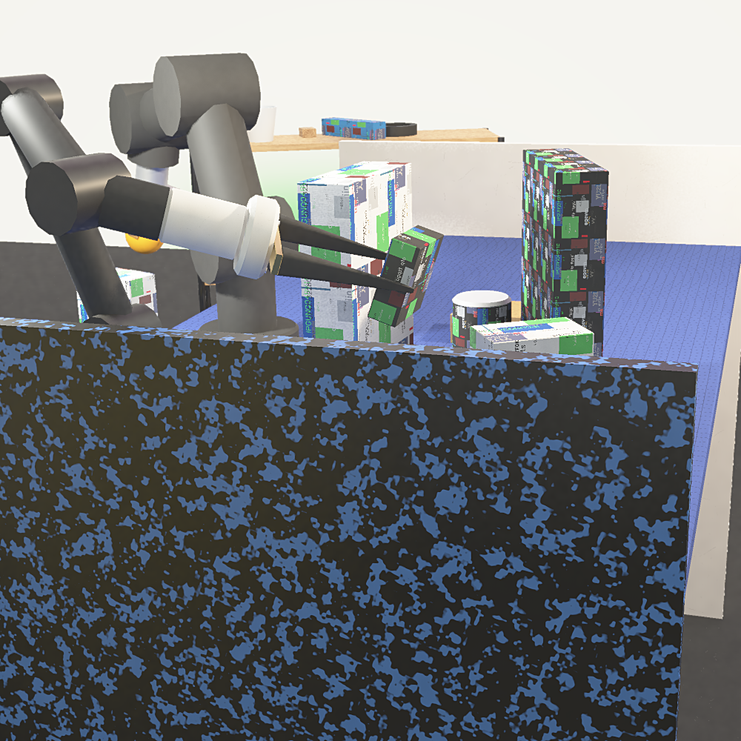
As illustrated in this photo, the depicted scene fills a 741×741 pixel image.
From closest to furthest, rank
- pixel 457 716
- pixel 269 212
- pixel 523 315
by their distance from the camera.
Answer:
pixel 457 716 < pixel 269 212 < pixel 523 315

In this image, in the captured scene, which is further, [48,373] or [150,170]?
[150,170]

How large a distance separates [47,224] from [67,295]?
4688 mm

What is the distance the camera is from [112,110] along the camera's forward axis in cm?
191.7

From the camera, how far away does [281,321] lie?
1.720 metres

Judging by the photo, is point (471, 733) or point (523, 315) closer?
point (471, 733)

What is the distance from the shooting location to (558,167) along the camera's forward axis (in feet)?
4.336

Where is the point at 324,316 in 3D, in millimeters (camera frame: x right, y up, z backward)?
(-49, 58, -1297)

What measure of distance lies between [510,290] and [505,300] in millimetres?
521

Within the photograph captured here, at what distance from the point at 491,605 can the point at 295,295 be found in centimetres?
122.8

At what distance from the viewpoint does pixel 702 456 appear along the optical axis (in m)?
1.279

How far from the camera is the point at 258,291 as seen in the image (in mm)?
1645

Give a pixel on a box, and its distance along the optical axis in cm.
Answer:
(564, 239), 130.4 cm

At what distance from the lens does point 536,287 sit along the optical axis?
142.4cm

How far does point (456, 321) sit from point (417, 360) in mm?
705

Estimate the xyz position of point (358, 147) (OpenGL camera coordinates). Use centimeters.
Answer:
(-2.5, 45.9, -250.0)

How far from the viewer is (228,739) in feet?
3.124

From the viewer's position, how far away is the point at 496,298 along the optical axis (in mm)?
1506
